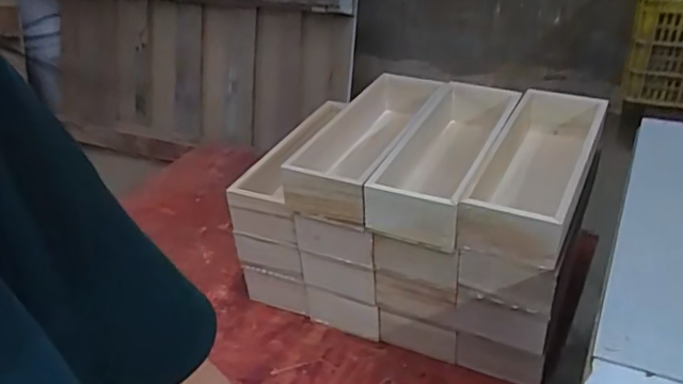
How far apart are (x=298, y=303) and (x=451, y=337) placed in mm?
217

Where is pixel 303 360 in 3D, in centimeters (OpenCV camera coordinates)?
(-4.9, 21.6, 77.4)

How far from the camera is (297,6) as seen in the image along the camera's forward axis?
6.178 feet

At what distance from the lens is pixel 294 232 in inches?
29.33

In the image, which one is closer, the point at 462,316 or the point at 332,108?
the point at 462,316

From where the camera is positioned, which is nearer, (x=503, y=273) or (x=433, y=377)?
(x=503, y=273)

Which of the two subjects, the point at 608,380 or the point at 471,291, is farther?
the point at 471,291

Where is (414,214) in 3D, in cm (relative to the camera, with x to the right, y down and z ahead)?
(7.6, 2.4, 62.4)

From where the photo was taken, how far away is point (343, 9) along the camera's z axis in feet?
5.921

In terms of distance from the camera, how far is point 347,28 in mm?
1937

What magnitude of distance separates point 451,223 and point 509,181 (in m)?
0.159

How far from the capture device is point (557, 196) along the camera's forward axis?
60.2cm

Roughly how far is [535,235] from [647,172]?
0.250 m

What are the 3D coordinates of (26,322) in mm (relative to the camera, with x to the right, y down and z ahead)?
(-88, 37, 169)

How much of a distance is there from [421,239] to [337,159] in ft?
0.690

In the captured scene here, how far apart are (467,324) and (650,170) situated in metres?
0.294

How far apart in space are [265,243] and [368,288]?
14.8cm

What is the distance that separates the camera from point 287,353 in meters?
0.784

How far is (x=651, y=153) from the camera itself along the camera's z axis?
73.2 centimetres

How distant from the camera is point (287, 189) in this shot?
70.8 cm

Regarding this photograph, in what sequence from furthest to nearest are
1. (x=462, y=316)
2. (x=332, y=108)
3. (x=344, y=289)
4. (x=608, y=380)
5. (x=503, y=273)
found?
(x=332, y=108)
(x=344, y=289)
(x=462, y=316)
(x=503, y=273)
(x=608, y=380)

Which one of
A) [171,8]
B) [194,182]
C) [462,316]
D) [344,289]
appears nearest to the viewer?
[462,316]

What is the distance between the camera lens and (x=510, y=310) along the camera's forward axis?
653 millimetres
